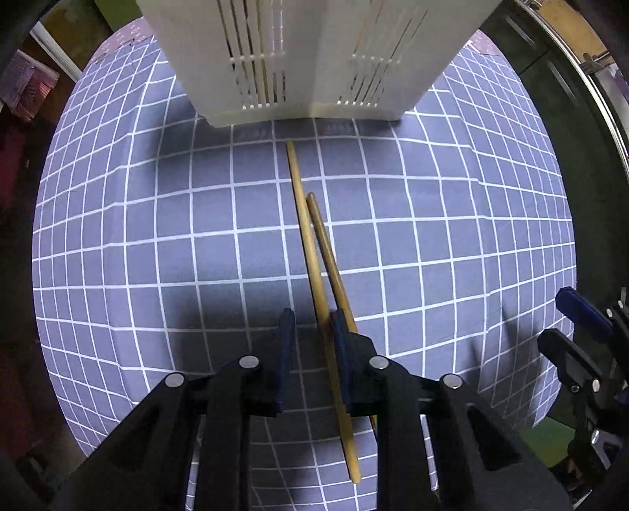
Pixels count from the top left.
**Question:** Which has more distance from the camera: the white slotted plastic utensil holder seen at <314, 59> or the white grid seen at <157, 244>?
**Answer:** the white grid

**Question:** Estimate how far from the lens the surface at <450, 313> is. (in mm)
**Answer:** 137 millimetres

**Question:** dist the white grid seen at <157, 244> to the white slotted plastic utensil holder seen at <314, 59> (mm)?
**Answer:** 132 millimetres

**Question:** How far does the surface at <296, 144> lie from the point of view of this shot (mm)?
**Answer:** 135 millimetres

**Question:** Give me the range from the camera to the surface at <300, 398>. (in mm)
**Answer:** 127 millimetres

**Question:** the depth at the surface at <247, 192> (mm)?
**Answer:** 131 millimetres

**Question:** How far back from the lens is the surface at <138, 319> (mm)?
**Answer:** 121 millimetres

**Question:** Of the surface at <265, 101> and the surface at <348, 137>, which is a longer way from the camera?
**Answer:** the surface at <348, 137>

